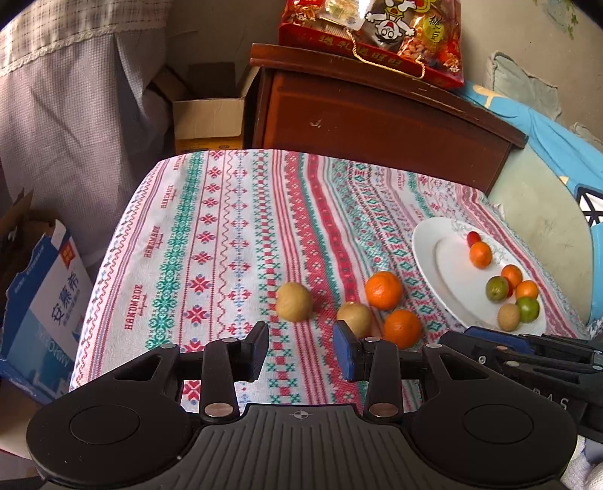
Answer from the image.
straight-line distance the red snack bag at (377,29) to pixel (394,278) (centimetres) = 48.4
pixel (353,337) z distance from camera (centimetres) = 11.9
depth at the brown wooden cabinet at (369,113) (centimetres) = 33.3
